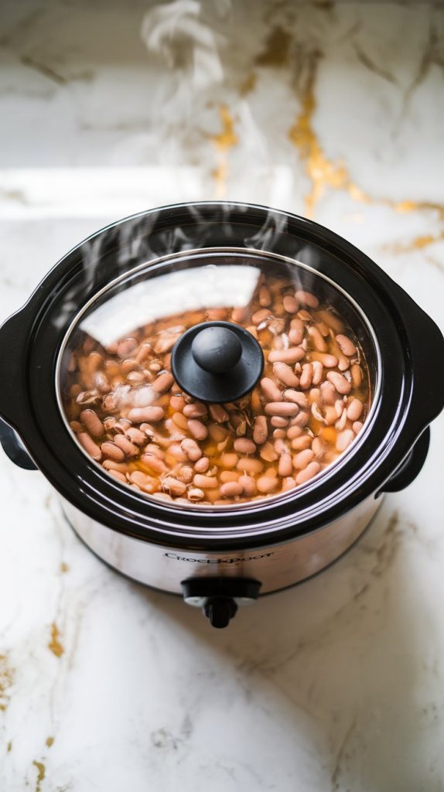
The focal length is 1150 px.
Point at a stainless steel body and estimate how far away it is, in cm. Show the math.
Position in the image: (223, 564)
Edge pixels: (97, 554), (361, 533)
Size in the image = √((361 − 97)² + (554 − 533)²) = 265 px
True size ≈ 21.8 cm
Distance = focal length × true size ÷ size in the image = 1150 × 21.8 ÷ 265 = 94.6 cm
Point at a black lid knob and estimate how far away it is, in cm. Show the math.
Position in the image: (216, 362)
Edge pixels: (171, 362), (263, 362)
Size in the image = 263 − 171 = 92 px
True size ≈ 6.9 cm
Distance = focal length × true size ÷ size in the image = 1150 × 6.9 ÷ 92 = 86.2 cm
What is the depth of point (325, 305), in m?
0.92
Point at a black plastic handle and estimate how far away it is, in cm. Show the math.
Position in the image: (409, 465)
Edge pixels: (391, 492), (429, 426)
Size in the image = √((429 − 391)² + (492 − 426)²) = 76 px
True size ≈ 6.2 cm
Distance = focal length × true size ÷ size in the image = 1150 × 6.2 ÷ 76 = 93.8 cm
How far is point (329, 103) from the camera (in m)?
1.26
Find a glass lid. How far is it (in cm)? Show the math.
Position in the image: (218, 376)
Edge pixels: (59, 388), (377, 366)
Size in the image = √((377 − 59)² + (388 − 366)²) = 319 px
True size ≈ 24.8 cm
Distance = focal length × true size ÷ size in the image = 1150 × 24.8 ÷ 319 = 89.4 cm
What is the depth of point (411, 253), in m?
1.19
